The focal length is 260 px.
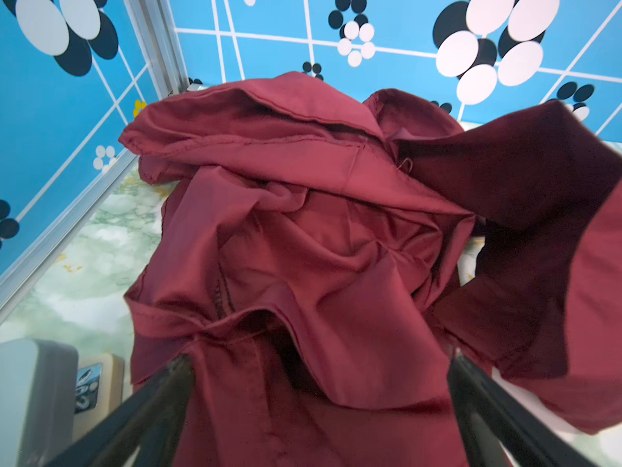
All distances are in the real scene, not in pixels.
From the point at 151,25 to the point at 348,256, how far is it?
0.423 m

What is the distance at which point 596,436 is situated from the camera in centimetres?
17.0

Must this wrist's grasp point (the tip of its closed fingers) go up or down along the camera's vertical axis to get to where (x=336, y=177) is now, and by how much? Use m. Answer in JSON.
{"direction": "up", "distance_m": 0.079}

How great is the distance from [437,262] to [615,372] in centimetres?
8.8

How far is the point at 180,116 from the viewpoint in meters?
0.176

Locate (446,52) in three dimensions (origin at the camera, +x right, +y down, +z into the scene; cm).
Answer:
(19.7, -24.6, 36.5)

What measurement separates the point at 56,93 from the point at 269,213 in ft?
0.924

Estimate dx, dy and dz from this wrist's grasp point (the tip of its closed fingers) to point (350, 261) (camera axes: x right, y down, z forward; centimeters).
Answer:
(2.2, -3.1, 5.6)

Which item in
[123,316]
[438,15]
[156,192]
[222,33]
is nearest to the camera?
[123,316]

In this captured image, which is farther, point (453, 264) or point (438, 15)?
point (438, 15)

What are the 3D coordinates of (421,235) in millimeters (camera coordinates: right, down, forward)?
(75, 1, 176)

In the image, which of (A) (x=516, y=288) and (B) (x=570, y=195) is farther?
(A) (x=516, y=288)

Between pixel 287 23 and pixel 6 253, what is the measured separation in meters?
0.397

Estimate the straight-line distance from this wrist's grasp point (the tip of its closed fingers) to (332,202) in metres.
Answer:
0.100

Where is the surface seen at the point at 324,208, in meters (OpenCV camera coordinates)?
(0.009, -0.016, 0.170)

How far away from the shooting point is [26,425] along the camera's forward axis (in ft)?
0.328

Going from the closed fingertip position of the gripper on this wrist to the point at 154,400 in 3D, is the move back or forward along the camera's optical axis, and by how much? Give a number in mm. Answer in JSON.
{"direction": "back", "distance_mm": 17}

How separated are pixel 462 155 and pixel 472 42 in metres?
0.310

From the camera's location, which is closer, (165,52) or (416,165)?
(416,165)

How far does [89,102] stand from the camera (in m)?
0.295

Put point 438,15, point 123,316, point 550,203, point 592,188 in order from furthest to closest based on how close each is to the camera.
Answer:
point 438,15
point 123,316
point 550,203
point 592,188

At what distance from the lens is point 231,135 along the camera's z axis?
0.575ft

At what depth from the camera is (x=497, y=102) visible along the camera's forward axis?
405mm

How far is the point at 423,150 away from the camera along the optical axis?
173 millimetres

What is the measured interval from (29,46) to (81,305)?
0.750 feet

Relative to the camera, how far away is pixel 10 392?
0.338 feet

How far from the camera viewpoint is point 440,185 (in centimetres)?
17.9
